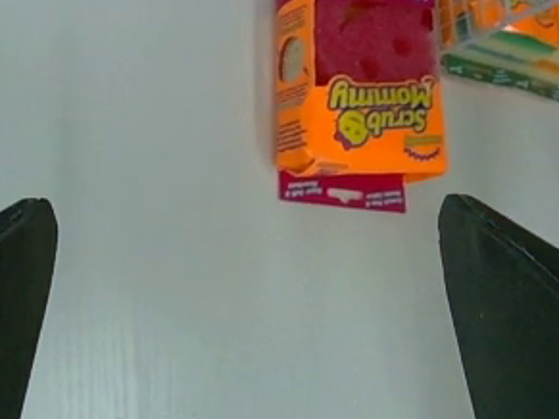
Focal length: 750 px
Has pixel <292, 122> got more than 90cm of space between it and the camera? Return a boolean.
False
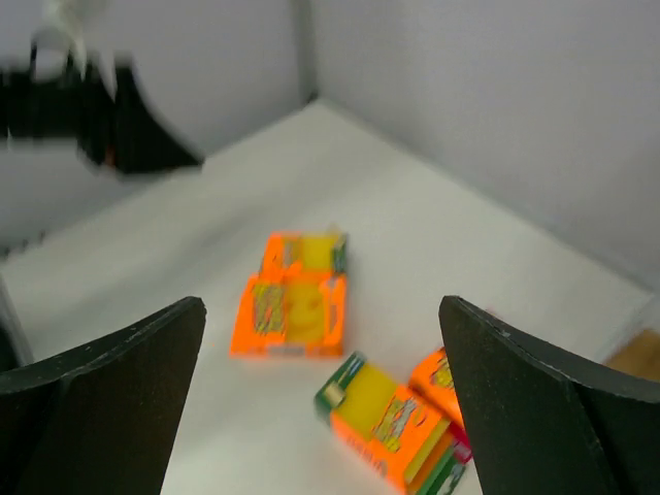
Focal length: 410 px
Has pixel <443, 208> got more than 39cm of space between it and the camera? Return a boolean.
True
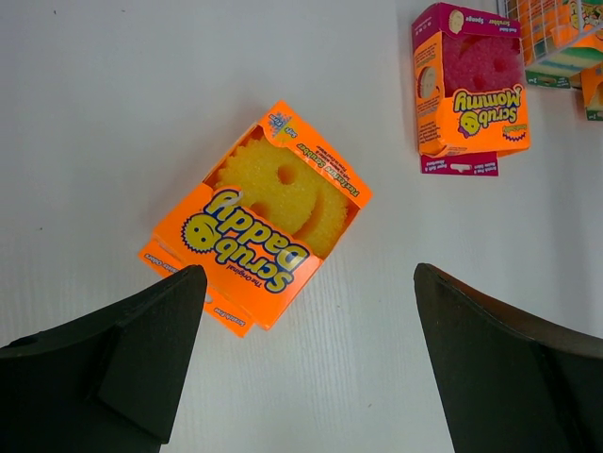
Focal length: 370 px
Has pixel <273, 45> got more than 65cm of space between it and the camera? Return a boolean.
False
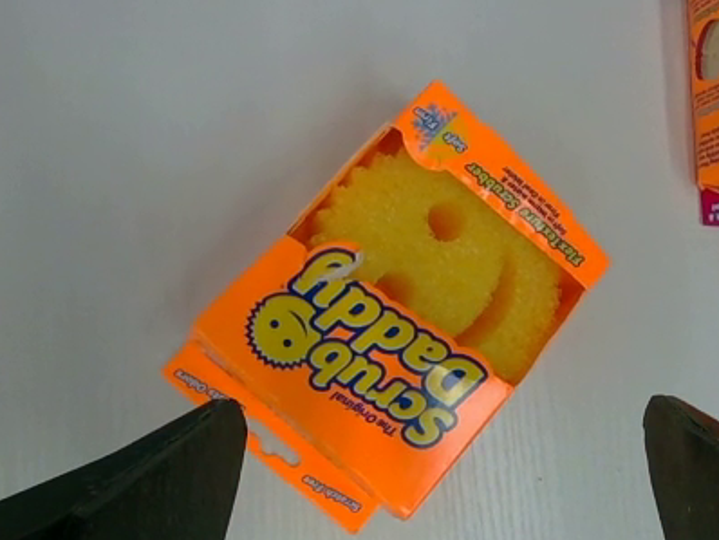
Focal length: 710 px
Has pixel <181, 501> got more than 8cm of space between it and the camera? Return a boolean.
True
